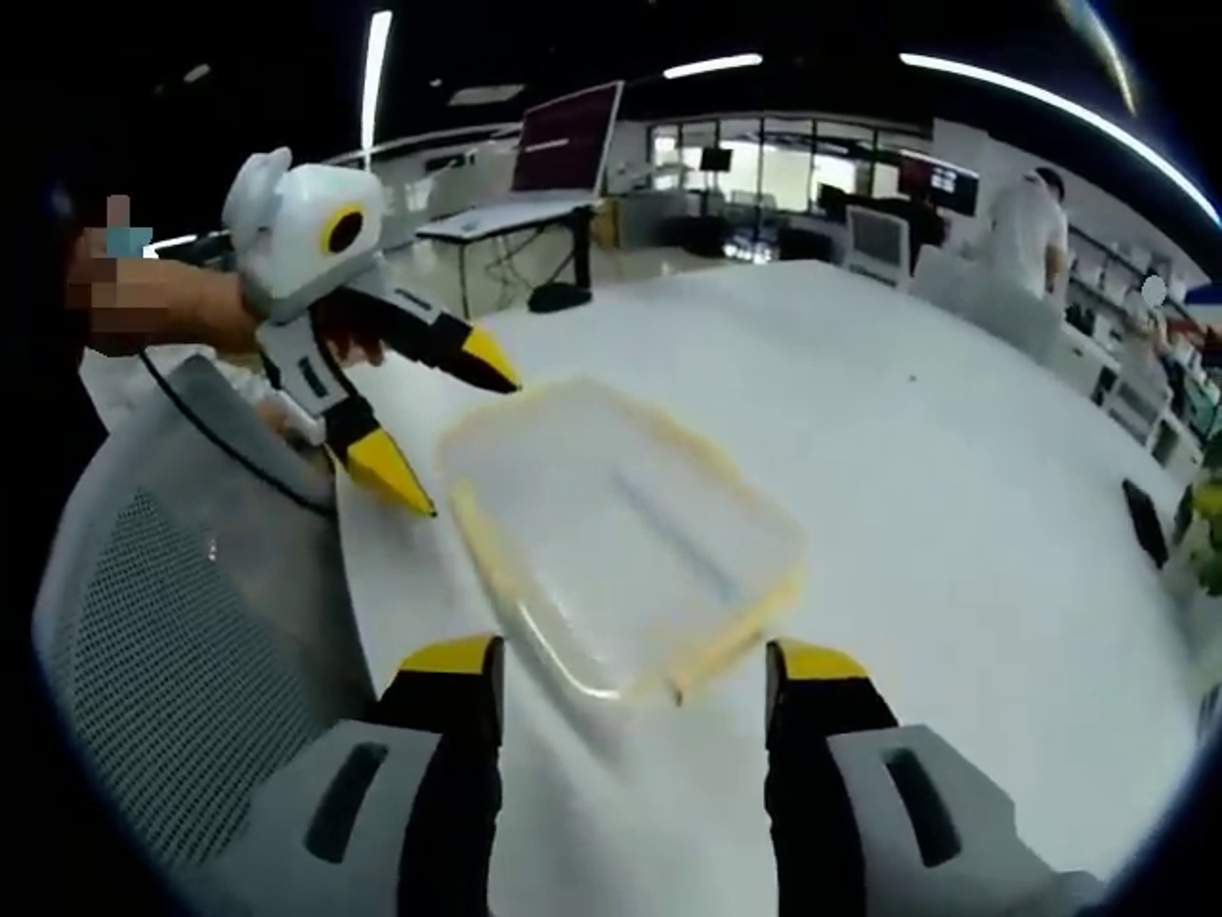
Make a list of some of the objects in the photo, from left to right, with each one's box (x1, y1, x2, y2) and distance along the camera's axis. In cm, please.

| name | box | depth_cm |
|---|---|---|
| white desk | [414, 191, 600, 319] | 58.6 |
| clear plastic tray | [439, 380, 804, 703] | 22.7 |
| computer monitor | [512, 80, 622, 193] | 59.2 |
| computer monitor | [699, 147, 733, 172] | 367.3 |
| computer monitor | [815, 183, 848, 222] | 327.2 |
| white office chair | [844, 206, 911, 290] | 167.4 |

